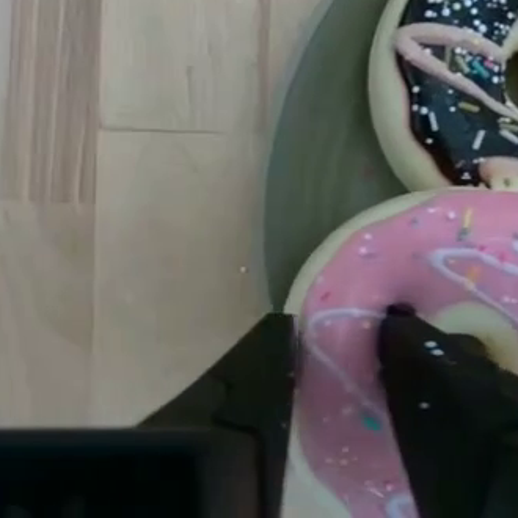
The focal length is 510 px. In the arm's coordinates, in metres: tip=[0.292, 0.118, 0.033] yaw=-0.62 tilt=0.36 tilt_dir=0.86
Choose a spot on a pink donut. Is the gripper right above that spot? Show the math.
Pink donut: at (474, 330)
Spot straight below the gripper: (338, 324)
Gap right in the picture ~ 0.024 m
Gap up in the picture ~ 0.001 m
Picture right, in the arm's axes = (cos(yaw), sin(yaw)) = (cos(-0.62), sin(-0.62)) = (0.814, -0.581)
Picture up, in the arm's axes = (-sin(yaw), cos(yaw)) = (0.581, 0.814)
Move = gap right * picture right + gap up * picture up = 0.024 * (0.814, -0.581) + 0.001 * (0.581, 0.814) = (0.020, -0.013) m
New position = tip + move = (0.292, 0.118) + (0.020, -0.013) = (0.312, 0.105) m
Length of the move = sqrt(0.020**2 + (-0.013)**2) = 0.024 m
Lined up (within 0.02 m)? 0.024 >= 0.02, so no
